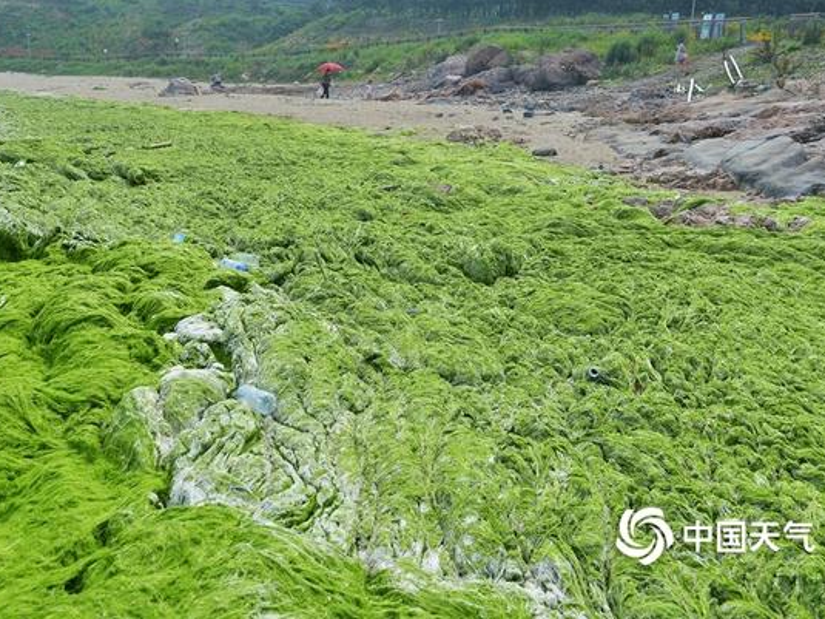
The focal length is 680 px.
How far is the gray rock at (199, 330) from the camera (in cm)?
402.3
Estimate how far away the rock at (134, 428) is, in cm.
300.2
